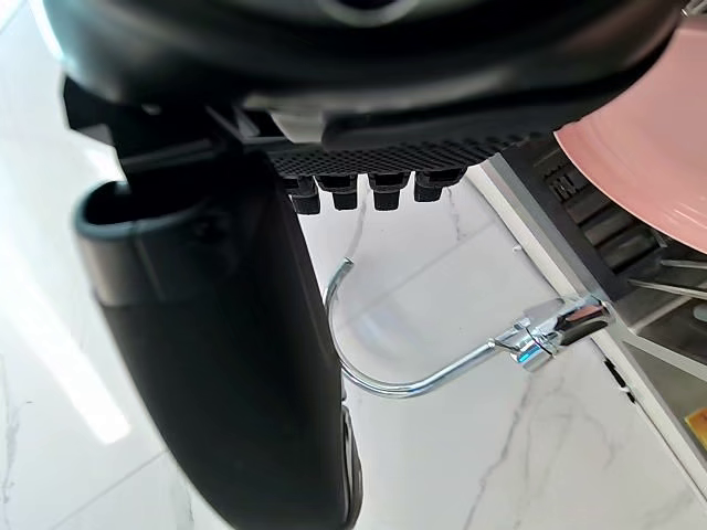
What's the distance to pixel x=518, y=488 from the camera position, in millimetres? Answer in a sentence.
Measured from the camera, pixel x=518, y=488 is 493 millimetres away.
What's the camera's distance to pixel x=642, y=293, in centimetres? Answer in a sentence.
Pixel x=642, y=293 appears at a camera distance of 30.1 centimetres.
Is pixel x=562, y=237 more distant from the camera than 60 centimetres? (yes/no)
no
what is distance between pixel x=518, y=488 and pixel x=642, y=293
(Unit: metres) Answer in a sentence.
A straight line from pixel x=518, y=488 to pixel x=642, y=293 would be 0.358 metres long.
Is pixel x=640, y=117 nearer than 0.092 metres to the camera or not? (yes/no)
no
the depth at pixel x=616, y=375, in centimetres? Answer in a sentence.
Pixel x=616, y=375 appears at a camera distance of 45.5 centimetres.
